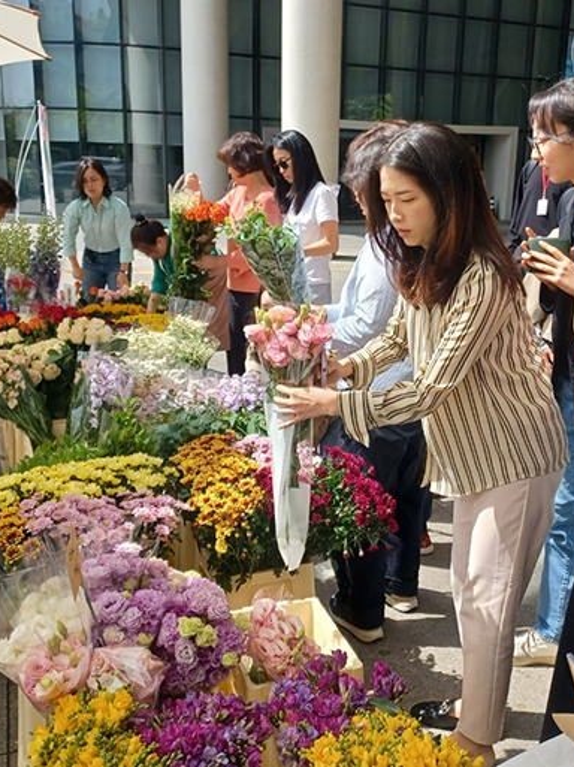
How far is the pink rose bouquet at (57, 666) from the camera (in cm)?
141.0
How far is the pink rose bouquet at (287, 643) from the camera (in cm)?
178.0
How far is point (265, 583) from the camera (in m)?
2.496
